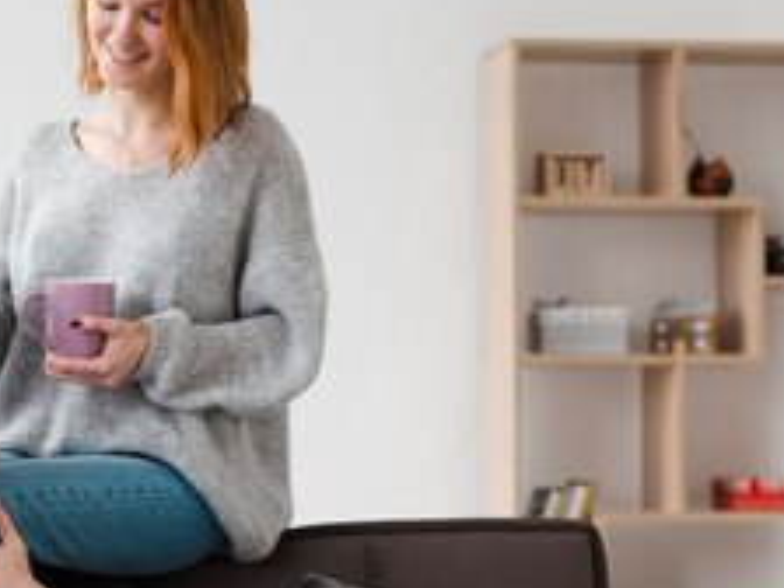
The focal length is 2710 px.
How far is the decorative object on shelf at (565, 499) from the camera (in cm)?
617.2
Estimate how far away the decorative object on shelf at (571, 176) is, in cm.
620.3
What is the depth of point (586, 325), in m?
6.223
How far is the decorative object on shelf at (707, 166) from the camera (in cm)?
621.9
